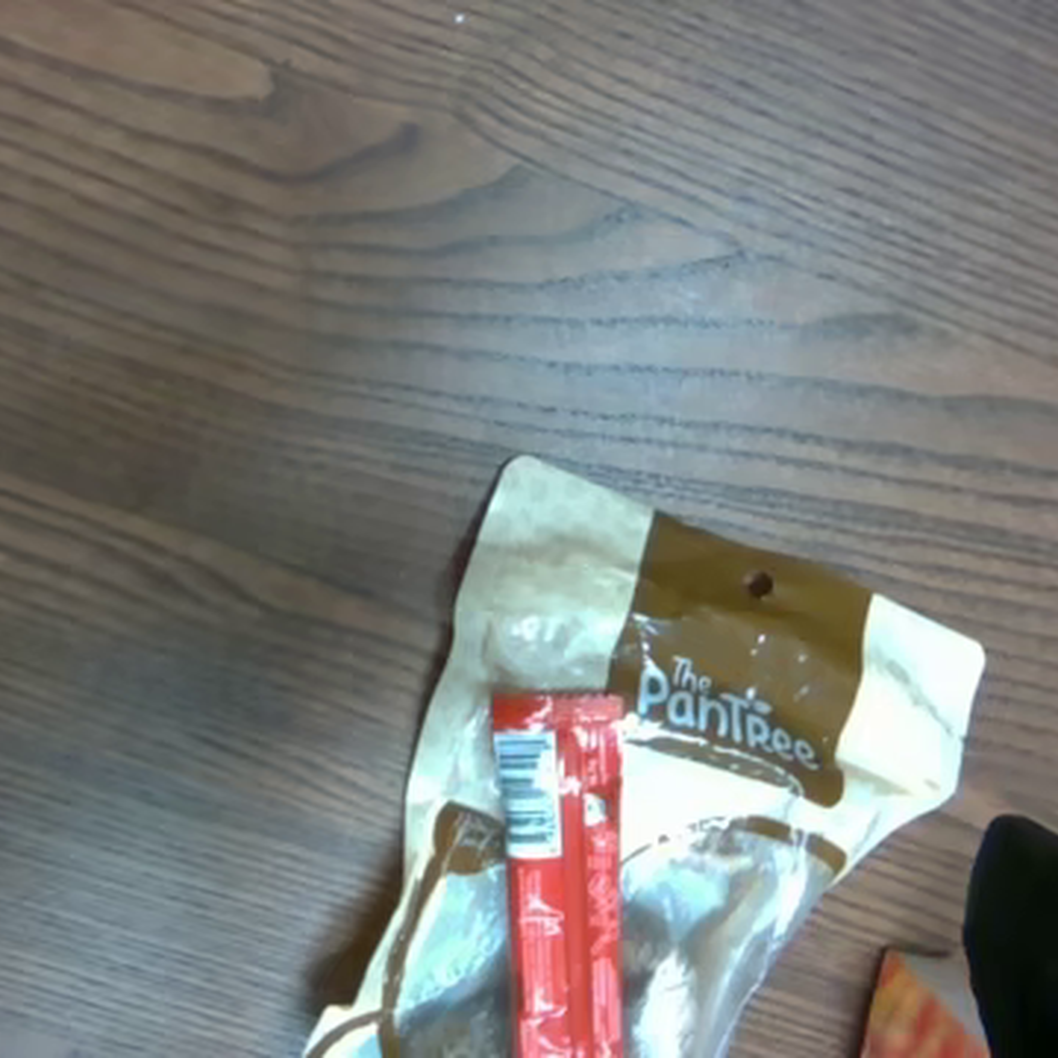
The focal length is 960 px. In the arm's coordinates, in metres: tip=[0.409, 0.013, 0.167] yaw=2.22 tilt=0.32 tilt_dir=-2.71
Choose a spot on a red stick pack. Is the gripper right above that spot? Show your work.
Red stick pack: pixel (553, 730)
Going straight down, the gripper lands at: (401, 568)
Offset right in the image ≈ 0.038 m
Offset up in the image ≈ -0.036 m
Image right, in the arm's axes = (cos(yaw), sin(yaw)) = (cos(2.22), sin(2.22)) = (-0.605, 0.797)
Image up, in the arm's axes = (-sin(yaw), cos(yaw)) = (-0.797, -0.605)
Move = offset right × image right + offset up × image up = 0.038 × (-0.605, 0.797) + (-0.036) × (-0.797, -0.605) = (0.006, 0.052) m
Goal = tip + move = (0.409, 0.013) + (0.006, 0.052) = (0.415, 0.065) m
Distance to move = √(0.006² + 0.052²) = 0.052 m
Lined up (within 0.02 m)? 0.052 ≥ 0.02, so no
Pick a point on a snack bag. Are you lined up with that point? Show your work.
Snack bag: pixel (794, 689)
Going straight down, the gripper lands at: (401, 568)
Offset right in the image ≈ 0.105 m
Offset up in the image ≈ -0.028 m
Image right, in the arm's axes = (cos(yaw), sin(yaw)) = (cos(2.22), sin(2.22)) = (-0.605, 0.797)
Image up, in the arm's axes = (-sin(yaw), cos(yaw)) = (-0.797, -0.605)
Move = offset right × image right + offset up × image up = 0.105 × (-0.605, 0.797) + (-0.028) × (-0.797, -0.605) = (-0.041, 0.101) m
Goal = tip + move = (0.409, 0.013) + (-0.041, 0.101) = (0.368, 0.114) m
Distance to move = √((-0.041)² + 0.101²) = 0.109 m
Lined up (within 0.02 m)? 0.109 ≥ 0.02, so no
